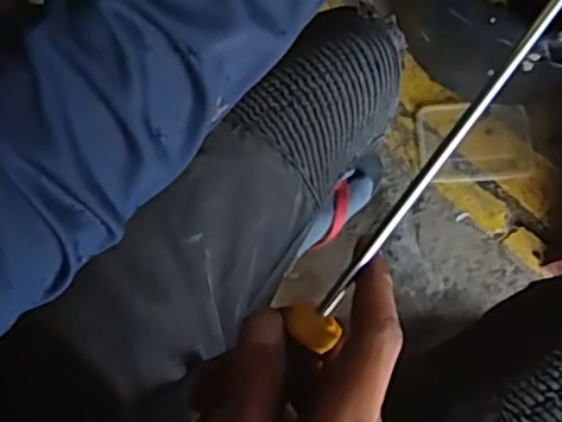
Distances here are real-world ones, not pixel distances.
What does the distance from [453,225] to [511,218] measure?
0.291 feet

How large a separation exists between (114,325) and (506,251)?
0.717 m

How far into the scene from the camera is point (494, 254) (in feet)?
3.358

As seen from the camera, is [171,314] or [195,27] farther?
[171,314]

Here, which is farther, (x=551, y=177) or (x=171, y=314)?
(x=551, y=177)

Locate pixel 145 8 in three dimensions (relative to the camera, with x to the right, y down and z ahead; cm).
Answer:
(-4.4, -6.6, 22.4)

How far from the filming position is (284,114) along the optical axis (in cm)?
51.8

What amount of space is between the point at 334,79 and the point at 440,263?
0.561m

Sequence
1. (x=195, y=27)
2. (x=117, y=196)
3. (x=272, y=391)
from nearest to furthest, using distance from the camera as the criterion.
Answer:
(x=195, y=27) < (x=117, y=196) < (x=272, y=391)

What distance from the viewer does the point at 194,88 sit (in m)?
0.251

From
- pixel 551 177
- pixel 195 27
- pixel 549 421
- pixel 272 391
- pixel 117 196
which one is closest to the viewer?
pixel 195 27

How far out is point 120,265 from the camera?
18.70 inches

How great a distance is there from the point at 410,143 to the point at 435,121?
5.2 cm

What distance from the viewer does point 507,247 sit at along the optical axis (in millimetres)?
1023

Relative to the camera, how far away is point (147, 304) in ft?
1.544

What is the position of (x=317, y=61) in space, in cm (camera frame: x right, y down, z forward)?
(2.9, -11.6, 53.2)

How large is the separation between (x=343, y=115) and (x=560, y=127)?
611 mm

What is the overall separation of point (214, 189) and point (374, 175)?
0.590 metres

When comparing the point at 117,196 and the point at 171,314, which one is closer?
the point at 117,196

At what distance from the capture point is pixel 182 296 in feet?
1.578

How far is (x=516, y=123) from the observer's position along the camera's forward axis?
3.444 feet

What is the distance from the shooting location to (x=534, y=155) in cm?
104.2

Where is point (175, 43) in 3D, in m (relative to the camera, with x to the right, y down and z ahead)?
(-0.035, -0.056, 0.230)
